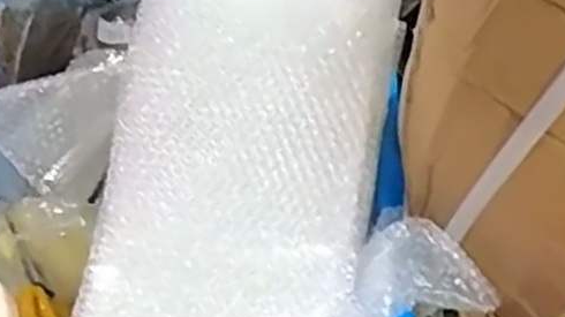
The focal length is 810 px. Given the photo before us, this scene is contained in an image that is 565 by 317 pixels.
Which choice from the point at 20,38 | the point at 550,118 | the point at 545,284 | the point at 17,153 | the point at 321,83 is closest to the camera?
the point at 550,118

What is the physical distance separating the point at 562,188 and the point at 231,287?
7.35 inches

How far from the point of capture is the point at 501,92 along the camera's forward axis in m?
0.412

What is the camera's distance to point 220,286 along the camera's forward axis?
0.469 m

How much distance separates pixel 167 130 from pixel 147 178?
3.2cm

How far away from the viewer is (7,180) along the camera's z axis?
708mm

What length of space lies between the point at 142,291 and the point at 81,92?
19.4 centimetres

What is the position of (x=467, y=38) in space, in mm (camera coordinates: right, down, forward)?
(91, -59, 411)

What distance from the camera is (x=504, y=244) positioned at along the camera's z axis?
0.457 m

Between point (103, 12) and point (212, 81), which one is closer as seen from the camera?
point (212, 81)

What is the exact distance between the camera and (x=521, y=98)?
0.407 metres

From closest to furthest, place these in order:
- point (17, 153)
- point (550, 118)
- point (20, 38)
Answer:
1. point (550, 118)
2. point (17, 153)
3. point (20, 38)

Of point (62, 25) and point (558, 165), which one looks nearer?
point (558, 165)

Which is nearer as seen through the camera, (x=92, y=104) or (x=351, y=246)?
(x=351, y=246)

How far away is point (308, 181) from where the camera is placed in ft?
1.588

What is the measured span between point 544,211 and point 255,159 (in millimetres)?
165

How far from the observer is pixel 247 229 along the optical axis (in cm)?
47.9

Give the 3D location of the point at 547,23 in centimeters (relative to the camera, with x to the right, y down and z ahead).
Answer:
(11.9, -6.0, 37.9)

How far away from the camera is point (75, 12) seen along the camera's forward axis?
72.2cm

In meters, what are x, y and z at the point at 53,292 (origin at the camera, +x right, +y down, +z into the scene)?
(-0.168, 0.098, 0.586)

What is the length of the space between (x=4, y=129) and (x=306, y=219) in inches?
9.79

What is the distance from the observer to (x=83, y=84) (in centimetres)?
60.4

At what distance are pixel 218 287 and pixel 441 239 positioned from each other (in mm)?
131
